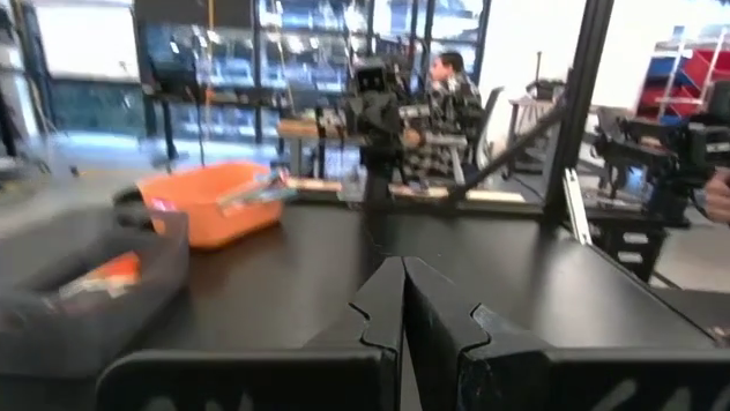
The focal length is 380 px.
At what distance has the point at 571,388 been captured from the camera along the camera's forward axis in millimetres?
35

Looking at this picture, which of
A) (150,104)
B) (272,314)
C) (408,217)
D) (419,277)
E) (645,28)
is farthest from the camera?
(150,104)

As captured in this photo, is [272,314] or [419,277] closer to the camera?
[419,277]

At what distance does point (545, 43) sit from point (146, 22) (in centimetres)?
424.9

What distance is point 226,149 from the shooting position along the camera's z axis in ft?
13.808

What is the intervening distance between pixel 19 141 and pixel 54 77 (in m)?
0.887

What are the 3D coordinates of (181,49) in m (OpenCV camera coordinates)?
(-1.938, -1.656, 3.956)

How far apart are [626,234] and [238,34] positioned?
161.37 inches

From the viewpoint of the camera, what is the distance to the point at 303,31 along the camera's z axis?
388.6 centimetres

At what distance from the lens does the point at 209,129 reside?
4.175 metres

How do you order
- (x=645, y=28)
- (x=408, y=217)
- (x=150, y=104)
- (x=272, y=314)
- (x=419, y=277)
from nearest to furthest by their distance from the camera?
1. (x=419, y=277)
2. (x=272, y=314)
3. (x=408, y=217)
4. (x=645, y=28)
5. (x=150, y=104)

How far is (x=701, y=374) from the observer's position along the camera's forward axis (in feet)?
0.114

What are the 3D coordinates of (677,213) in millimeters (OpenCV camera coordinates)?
(635, 15, 747)

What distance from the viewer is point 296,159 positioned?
7.112 feet

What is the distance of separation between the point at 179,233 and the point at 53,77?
5.118 metres

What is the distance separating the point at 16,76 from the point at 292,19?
2.726 metres

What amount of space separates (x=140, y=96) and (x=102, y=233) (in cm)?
451.3

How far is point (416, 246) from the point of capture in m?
0.594

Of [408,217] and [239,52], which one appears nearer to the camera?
[408,217]

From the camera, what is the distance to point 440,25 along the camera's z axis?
3.961 metres

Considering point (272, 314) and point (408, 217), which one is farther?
point (408, 217)

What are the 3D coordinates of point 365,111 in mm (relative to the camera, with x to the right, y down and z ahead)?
(1, -131, 524)

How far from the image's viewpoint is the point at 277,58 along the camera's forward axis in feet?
12.992
